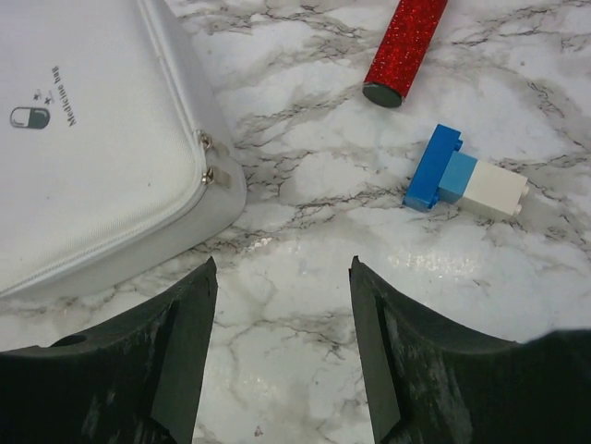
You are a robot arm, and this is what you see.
Depth comparison between the spot at pixel (162, 363) and the spot at pixel (372, 58): which is farther? Use a full sentence.
From the camera's viewpoint, the farther of the spot at pixel (162, 363) and the spot at pixel (372, 58) is the spot at pixel (372, 58).
Any idea how far the spot at pixel (162, 363) is from the spot at pixel (530, 337)? Use a full sentence.
A string stretched from the spot at pixel (162, 363) to the spot at pixel (530, 337) would measure 292 mm.
Give me the direct distance from the spot at pixel (391, 353) to the spot at pixel (511, 66). Use a full sentence.
The Euclidean distance from the spot at pixel (391, 353) to the spot at pixel (511, 66) measures 332 mm.
